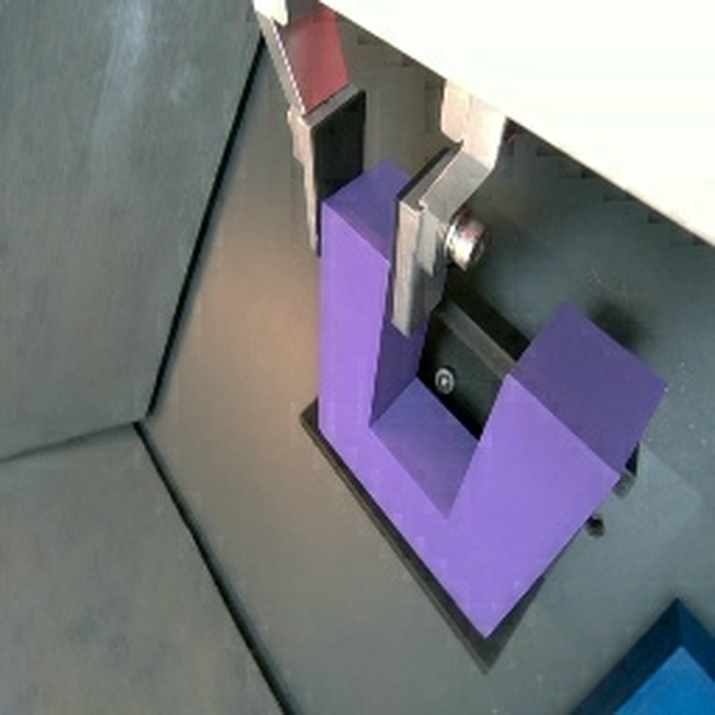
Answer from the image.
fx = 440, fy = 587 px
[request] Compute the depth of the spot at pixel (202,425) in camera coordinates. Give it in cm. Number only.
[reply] 32.8
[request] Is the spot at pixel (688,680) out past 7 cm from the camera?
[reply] Yep
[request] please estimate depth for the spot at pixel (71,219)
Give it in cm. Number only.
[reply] 30.2
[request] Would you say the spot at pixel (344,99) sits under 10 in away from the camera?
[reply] Yep
